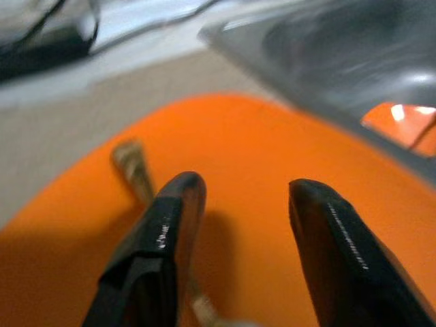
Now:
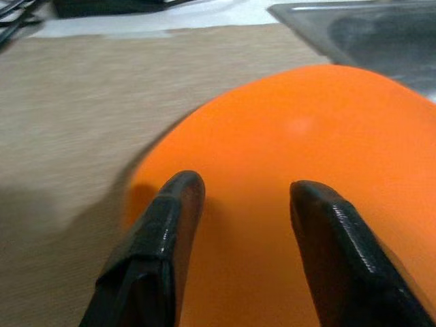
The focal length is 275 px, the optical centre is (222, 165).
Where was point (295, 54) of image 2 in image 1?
[223, 80]
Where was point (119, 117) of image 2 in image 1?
[15, 207]
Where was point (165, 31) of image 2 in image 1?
[85, 86]
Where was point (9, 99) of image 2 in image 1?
out of view
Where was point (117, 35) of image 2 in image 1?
[34, 102]
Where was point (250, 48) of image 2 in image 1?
[174, 84]
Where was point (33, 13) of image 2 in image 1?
out of view
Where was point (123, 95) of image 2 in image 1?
[26, 175]
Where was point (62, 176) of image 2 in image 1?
out of view
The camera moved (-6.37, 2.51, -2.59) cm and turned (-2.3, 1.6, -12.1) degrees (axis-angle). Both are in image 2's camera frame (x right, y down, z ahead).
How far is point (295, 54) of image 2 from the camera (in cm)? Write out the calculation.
In image 1: (223, 80)
Lens distortion: small
Without the rotation = (223, 80) rotated by (2.3, -1.6, 12.1) degrees = (235, 69)
Disparity in x = 235 - 295 = -60 px
Pixels from centre = 235 - 222 = 13 px
Depth = (focal length * move right - pixels from centre * move ahead) / disparity = (275 * (-6.37) - 13 * (-2.59)) / (-60) = (-1751.75 - (-33.67)) / (-60) = -1718.08 / (-60) = 28.6 cm
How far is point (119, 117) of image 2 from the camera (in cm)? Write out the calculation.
In image 1: (15, 207)
Lens distortion: small
Without the rotation = (15, 207) rotated by (2.3, -1.6, 12.1) degrees = (0, 151)
Disparity in x = 0 - 119 = -119 px
Pixels from centre = 0 - 222 = -222 px
Depth = (focal length * move right - pixels from centre * move ahead) / disparity = (275 * (-6.37) - (-222) * (-2.59)) / (-119) = (-1751.75 - 574.98) / (-119) = -2326.73 / (-119) = 19.6 cm
